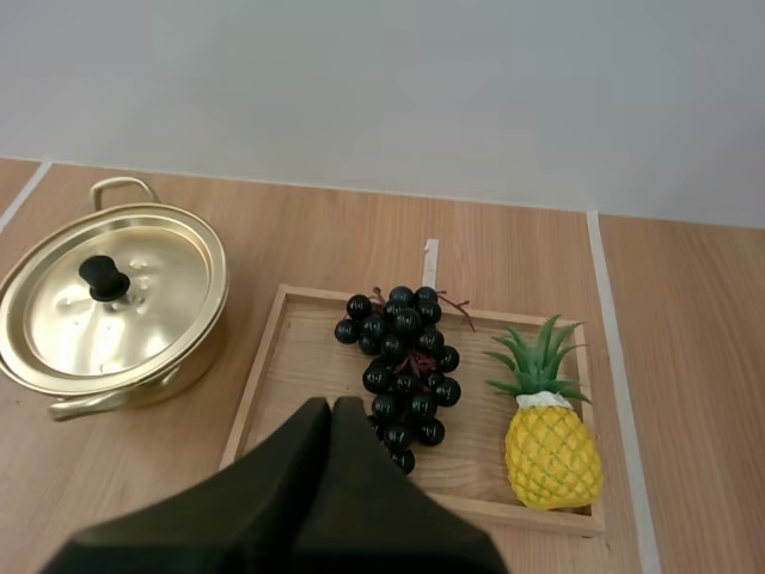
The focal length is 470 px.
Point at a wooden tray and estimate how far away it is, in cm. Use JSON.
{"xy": [301, 364], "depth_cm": 38.0}
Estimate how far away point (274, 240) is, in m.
0.47
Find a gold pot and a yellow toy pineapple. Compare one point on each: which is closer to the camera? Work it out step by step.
Gold pot: pixel (112, 304), depth ~ 33.2 cm
Yellow toy pineapple: pixel (551, 457), depth ~ 28.3 cm
Comparison: 28.3 < 33.2
Closer to the camera: yellow toy pineapple
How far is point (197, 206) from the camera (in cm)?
49.2
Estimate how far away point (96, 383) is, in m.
0.30
